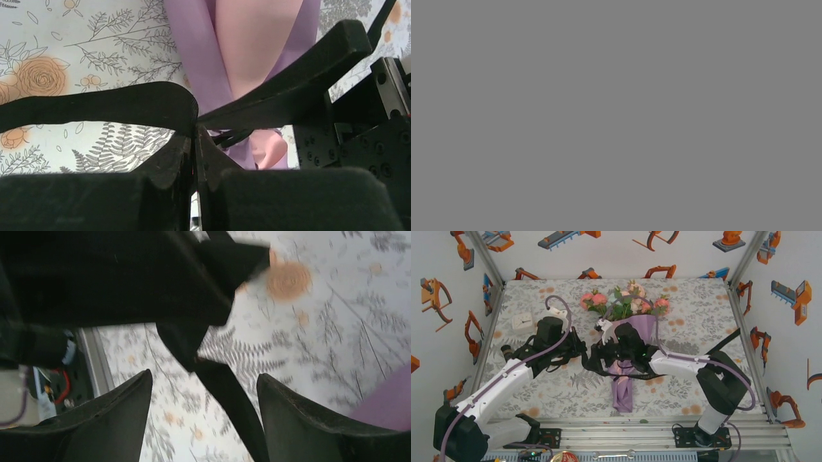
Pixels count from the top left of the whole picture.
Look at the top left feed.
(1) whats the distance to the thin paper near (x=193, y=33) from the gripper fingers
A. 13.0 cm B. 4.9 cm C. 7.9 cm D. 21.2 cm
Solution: A
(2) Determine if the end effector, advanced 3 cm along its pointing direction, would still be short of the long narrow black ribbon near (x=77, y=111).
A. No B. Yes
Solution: B
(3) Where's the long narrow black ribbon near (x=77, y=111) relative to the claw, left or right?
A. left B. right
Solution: A
